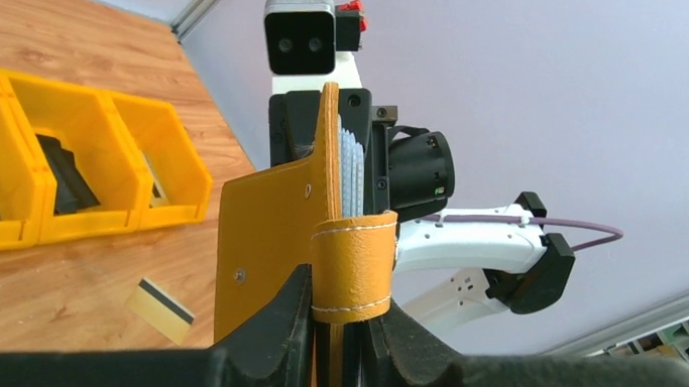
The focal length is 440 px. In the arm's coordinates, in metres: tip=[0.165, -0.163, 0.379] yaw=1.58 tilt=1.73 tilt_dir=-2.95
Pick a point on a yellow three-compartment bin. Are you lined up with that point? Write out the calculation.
Yellow three-compartment bin: pixel (1, 106)
Going straight down, the gripper lands: below the image
Error right in the image ≈ -0.180 m
Error up in the image ≈ 0.291 m
Image right, in the arm's axes = (cos(yaw), sin(yaw)) = (cos(1.58), sin(1.58)) = (-0.009, 1.000)
Image up, in the arm's axes = (-sin(yaw), cos(yaw)) = (-1.000, -0.009)
Move = error right × image right + error up × image up = -0.180 × (-0.009, 1.000) + 0.291 × (-1.000, -0.009) = (-0.289, -0.183) m
New position = tip + move = (0.165, -0.163) + (-0.289, -0.183) = (-0.124, -0.346) m
Distance to move = √((-0.289)² + (-0.183)²) = 0.342 m
Lined up (within 0.02 m)? 0.342 ≥ 0.02, so no
